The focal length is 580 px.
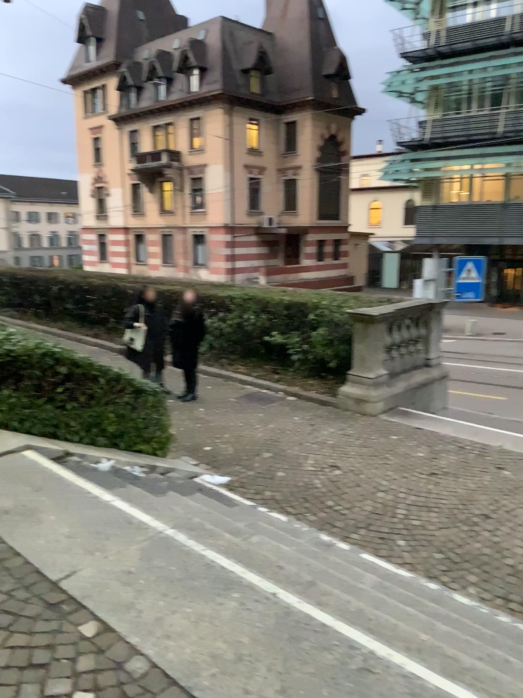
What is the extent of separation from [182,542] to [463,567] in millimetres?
2415

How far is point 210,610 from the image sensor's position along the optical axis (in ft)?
8.15

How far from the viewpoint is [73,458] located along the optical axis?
14.0ft

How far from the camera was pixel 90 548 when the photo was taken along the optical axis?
117 inches

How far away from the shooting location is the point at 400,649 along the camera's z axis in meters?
2.34

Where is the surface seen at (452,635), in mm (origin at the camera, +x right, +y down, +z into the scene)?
(888, 1360, 2682)

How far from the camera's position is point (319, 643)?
230 cm

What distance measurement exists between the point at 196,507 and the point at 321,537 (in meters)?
1.03

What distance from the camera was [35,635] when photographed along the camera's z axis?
7.59 ft

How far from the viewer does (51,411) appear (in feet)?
16.4

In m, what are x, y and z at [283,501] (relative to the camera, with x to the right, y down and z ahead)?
(0.20, 1.37, 4.94)

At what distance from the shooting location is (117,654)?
223cm

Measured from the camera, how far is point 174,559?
287 centimetres

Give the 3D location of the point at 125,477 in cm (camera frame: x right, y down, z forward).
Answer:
(-94, 94, 402)
